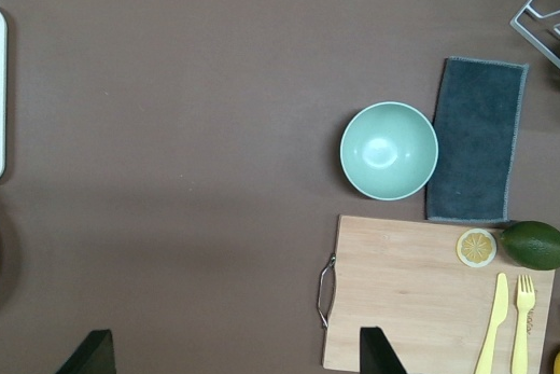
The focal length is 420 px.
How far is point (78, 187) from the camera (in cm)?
62.3
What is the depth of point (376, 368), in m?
0.124
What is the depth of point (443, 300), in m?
0.622
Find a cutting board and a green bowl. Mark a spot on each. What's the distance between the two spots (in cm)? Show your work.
Cutting board: at (403, 282), depth ≈ 62.1 cm
Green bowl: at (388, 149), depth ≈ 60.5 cm
Difference across the image ≈ 20.0 cm
Depth difference = 62.1 - 60.5 = 1.6 cm
Total distance = √(difference across the image² + depth difference²) = √(20.0² + 1.6²) = 20.1 cm
